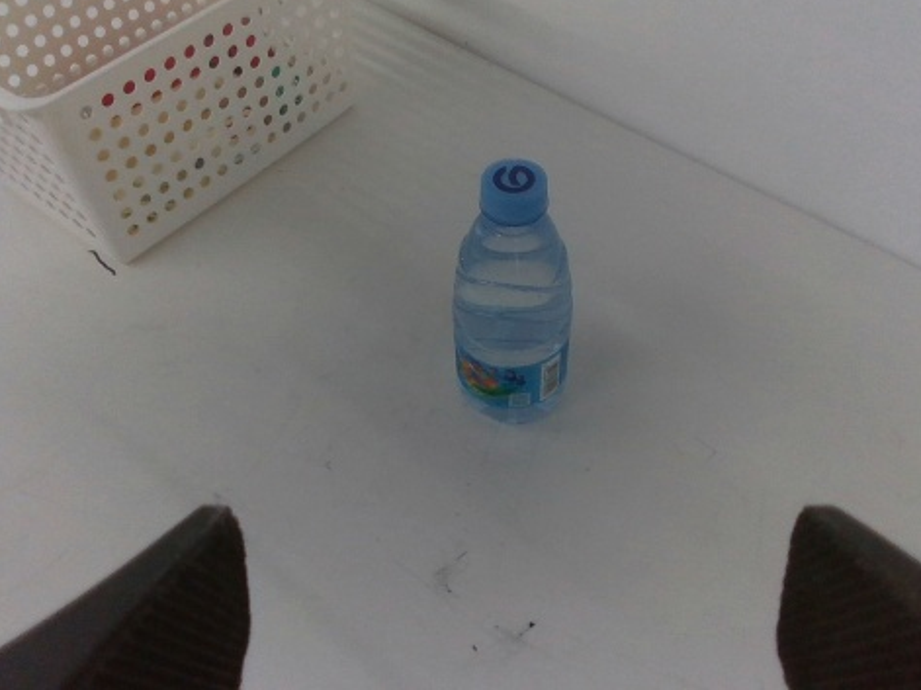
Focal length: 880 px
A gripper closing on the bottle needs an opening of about 6.0 centimeters.
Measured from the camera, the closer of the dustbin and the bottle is the bottle.
